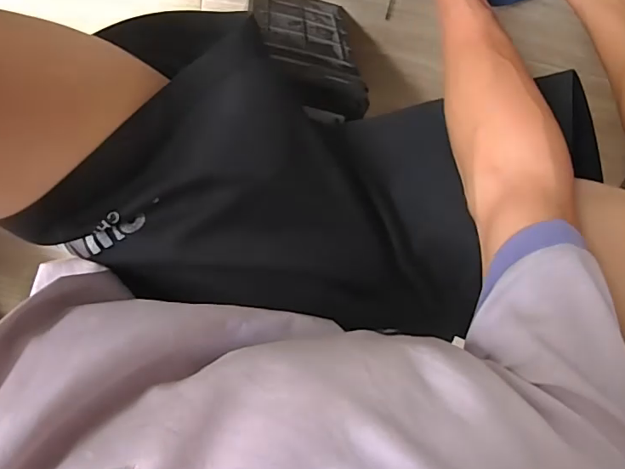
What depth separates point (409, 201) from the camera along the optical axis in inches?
17.47

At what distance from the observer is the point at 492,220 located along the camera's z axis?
333mm

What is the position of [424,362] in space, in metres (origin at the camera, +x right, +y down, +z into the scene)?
(0.059, 0.067, 0.261)

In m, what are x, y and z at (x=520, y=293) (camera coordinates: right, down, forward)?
(0.120, 0.036, 0.283)

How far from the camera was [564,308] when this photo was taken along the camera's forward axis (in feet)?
0.873

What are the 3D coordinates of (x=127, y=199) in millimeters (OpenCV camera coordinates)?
(-117, -21, 316)

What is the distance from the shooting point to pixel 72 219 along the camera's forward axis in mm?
313

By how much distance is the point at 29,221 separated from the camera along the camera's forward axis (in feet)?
1.009

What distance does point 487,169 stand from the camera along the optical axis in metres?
0.351

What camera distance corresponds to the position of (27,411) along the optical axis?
0.626 ft

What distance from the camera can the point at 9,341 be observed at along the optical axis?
0.228m

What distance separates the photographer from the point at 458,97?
0.398m
